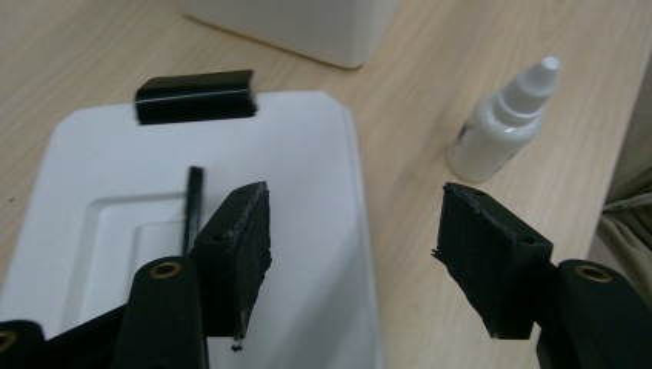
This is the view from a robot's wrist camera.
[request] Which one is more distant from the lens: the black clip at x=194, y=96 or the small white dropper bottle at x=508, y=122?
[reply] The black clip
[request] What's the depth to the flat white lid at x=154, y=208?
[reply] 17.4 centimeters
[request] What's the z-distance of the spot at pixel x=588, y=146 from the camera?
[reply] 20.7 centimeters
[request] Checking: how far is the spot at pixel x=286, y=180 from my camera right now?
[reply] 17.6 centimeters
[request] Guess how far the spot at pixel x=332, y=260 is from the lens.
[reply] 16.3 centimeters
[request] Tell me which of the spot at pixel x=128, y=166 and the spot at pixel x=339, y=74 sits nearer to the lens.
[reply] The spot at pixel x=128, y=166
